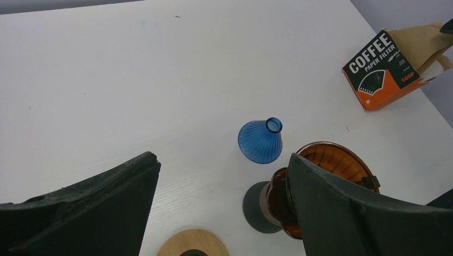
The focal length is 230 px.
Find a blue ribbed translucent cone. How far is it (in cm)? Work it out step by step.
Pixel: (260, 141)
Edges: (237, 140), (281, 140)
Apparent span = 281 - 237 = 44 px
Physical span ≈ 8.5 cm
Distance = focal length · physical span / apparent span = 230 · 8.5 / 44 = 44.4 cm
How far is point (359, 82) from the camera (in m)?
0.570
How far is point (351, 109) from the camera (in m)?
0.563
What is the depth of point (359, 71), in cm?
56.4
